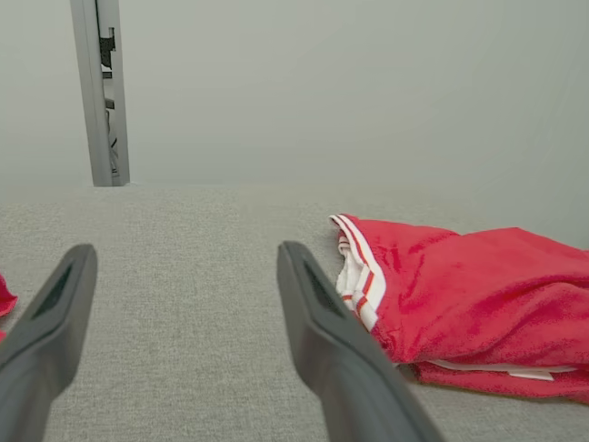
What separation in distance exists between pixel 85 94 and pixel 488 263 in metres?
0.621

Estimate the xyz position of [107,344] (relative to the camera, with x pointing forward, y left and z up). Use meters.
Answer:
(0.251, 0.109, -0.074)

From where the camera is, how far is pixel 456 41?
31.76 inches

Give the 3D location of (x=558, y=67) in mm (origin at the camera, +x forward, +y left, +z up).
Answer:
(872, -436, 260)

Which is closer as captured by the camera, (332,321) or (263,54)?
(332,321)

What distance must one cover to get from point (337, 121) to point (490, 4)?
28.8 centimetres

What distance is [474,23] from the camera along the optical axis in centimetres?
80.0

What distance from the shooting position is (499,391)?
28.0 cm

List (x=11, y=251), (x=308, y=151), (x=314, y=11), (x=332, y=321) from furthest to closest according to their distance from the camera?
(x=308, y=151), (x=314, y=11), (x=11, y=251), (x=332, y=321)

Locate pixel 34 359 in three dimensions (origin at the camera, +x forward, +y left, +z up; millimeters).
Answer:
(68, 43, -24)

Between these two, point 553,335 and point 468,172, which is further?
point 468,172

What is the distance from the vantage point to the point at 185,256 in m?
0.346

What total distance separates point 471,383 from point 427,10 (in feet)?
2.160

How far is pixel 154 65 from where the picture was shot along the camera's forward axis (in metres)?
0.699

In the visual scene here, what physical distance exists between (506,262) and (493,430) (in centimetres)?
12.7

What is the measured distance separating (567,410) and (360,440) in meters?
0.266

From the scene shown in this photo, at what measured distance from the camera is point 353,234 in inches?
14.37

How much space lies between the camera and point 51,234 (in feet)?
1.134

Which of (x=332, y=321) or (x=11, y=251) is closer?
(x=332, y=321)

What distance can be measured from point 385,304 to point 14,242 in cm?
28.2

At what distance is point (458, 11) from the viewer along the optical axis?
78.5 cm

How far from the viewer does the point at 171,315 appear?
11.10 inches

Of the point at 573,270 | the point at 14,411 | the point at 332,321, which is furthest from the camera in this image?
the point at 573,270
